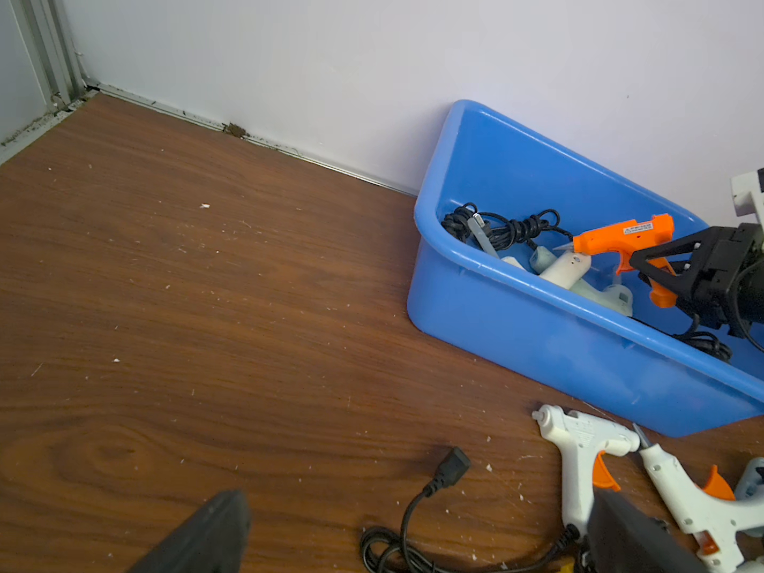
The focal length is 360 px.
Input: Does reaching the big white glue gun near (583, 435) mean moving the hand left or right?
Output: right
Input: which way to nudge the arm for the storage box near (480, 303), left or right
Output: right
Input: Nearest to the fingers out of the orange trigger near (601, 475) and the orange glue gun near (626, 236)?
Output: the orange trigger
